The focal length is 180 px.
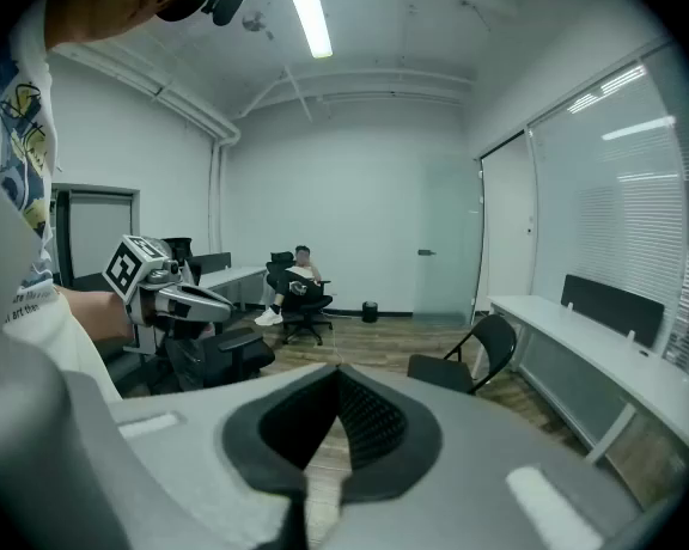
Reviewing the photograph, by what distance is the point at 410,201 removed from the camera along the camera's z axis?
226.8 centimetres

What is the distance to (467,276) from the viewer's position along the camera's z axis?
222.9 centimetres

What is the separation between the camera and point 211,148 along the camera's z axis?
6.524ft

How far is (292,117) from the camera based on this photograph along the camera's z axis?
2.225 m

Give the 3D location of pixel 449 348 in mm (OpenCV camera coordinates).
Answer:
(1197, 836, 1820)

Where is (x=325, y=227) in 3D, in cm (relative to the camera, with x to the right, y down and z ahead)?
(-26.0, -66.9, 248.8)

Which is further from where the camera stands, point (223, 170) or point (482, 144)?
point (223, 170)

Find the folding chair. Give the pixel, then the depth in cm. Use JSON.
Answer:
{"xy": [482, 356], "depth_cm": 124.3}

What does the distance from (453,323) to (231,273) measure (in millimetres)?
3183

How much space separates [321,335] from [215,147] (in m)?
3.154

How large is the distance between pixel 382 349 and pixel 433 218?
1769 millimetres

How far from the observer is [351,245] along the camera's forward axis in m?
2.496

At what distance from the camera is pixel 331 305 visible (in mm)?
2705

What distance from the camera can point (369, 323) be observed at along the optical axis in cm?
251.2

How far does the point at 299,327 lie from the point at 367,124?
295.0cm

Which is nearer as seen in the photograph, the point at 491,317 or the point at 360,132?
the point at 491,317

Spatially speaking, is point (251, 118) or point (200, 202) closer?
point (200, 202)

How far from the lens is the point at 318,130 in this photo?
2.237 metres
